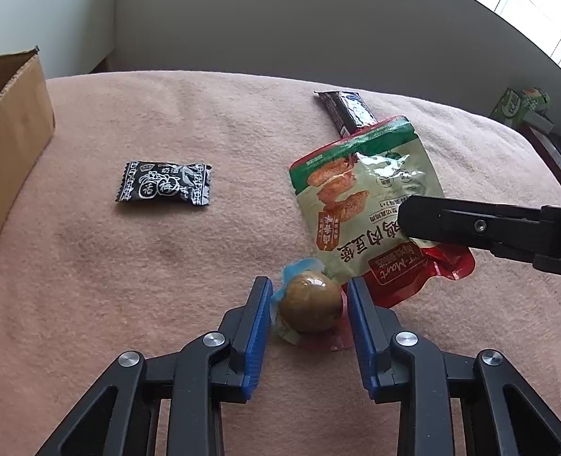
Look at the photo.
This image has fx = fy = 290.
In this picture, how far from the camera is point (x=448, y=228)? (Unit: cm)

9.8 cm.

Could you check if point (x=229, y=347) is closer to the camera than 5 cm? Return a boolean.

False

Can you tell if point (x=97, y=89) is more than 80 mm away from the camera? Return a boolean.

True

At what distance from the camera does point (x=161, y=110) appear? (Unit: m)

0.185 m.

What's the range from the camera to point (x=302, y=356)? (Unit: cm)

11.6 cm.

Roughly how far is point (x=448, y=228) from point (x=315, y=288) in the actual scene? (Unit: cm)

5.8 cm.

